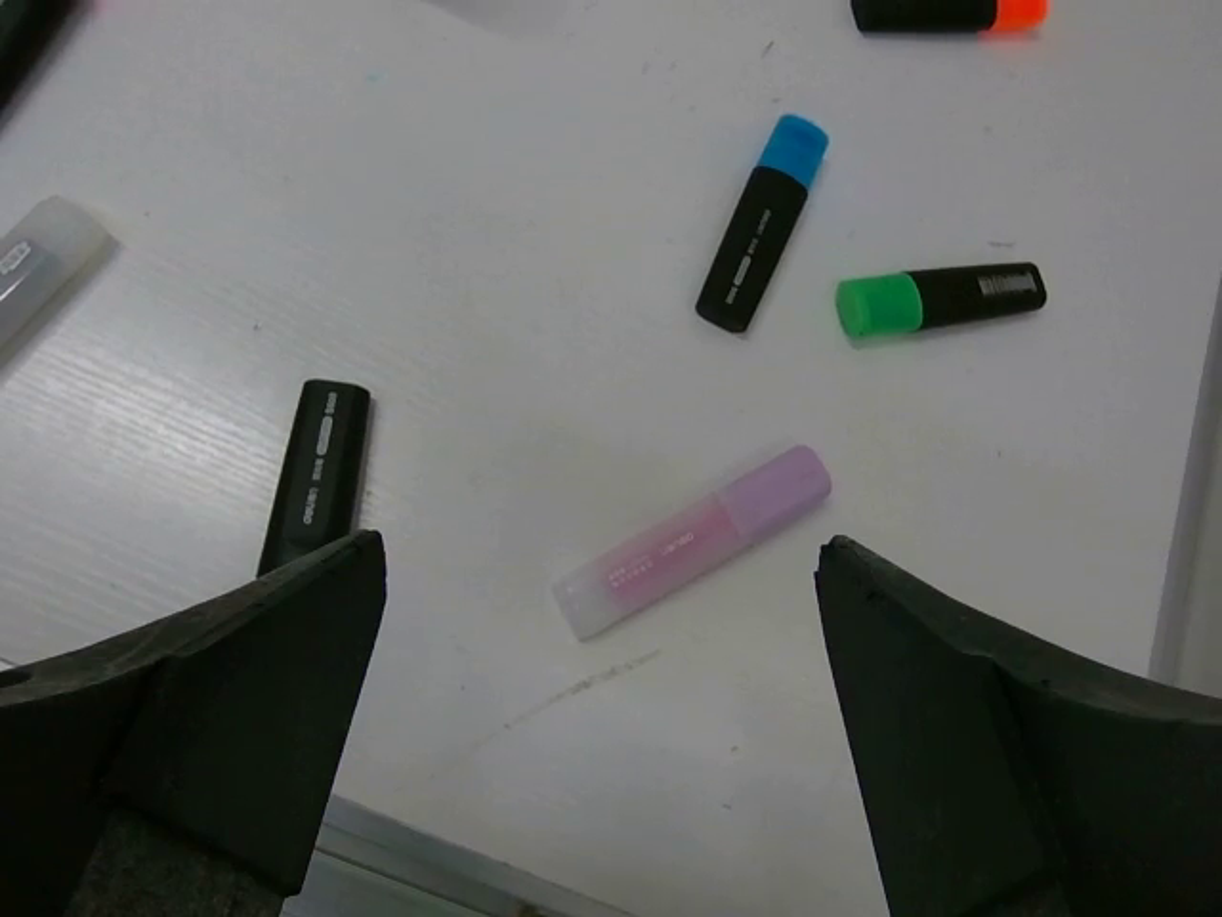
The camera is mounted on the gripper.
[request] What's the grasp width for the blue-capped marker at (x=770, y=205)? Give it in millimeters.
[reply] 26 millimeters.
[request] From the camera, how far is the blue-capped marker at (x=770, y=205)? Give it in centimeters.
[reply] 32.2 centimeters.
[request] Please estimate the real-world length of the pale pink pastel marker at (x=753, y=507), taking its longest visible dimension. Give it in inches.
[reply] 4.7 inches.
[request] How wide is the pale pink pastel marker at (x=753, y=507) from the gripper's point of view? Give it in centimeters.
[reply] 2.5 centimeters.
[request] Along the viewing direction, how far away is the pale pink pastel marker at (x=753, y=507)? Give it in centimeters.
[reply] 30.2 centimeters.
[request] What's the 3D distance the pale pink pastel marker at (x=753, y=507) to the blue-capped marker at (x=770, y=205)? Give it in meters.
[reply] 0.130 meters.
